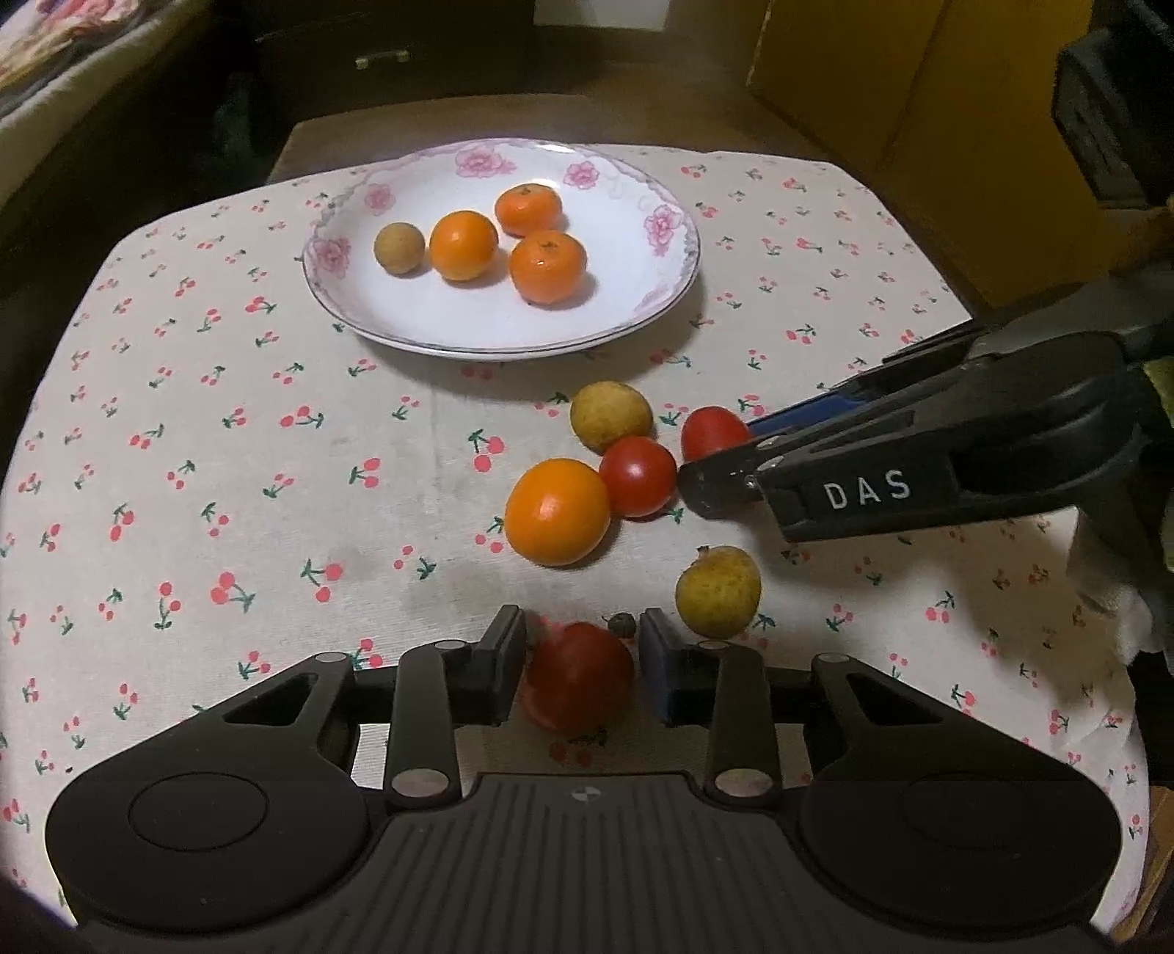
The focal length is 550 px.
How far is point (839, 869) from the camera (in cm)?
4.4
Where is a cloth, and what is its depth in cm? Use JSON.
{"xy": [238, 488], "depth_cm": 18.7}
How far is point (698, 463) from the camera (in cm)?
18.5
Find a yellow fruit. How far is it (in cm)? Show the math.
Pixel: (719, 591)
Edge pixels: (675, 592), (761, 592)
Span in pixels = 761 - 675 = 86 px
Physical span: about 2.8 cm
Depth = focal length * physical span / span in pixels = 550 * 2.8 / 86 = 17.9 cm
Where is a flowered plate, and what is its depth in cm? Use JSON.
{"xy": [637, 236], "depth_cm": 26.7}
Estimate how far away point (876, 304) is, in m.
0.29
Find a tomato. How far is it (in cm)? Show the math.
Pixel: (637, 472)
Edge pixels: (625, 437), (653, 512)
Span in pixels = sqrt((653 - 625)^2 + (512 - 437)^2) = 80 px
Physical span: about 2.8 cm
Depth = focal length * physical span / span in pixels = 550 * 2.8 / 80 = 19.2 cm
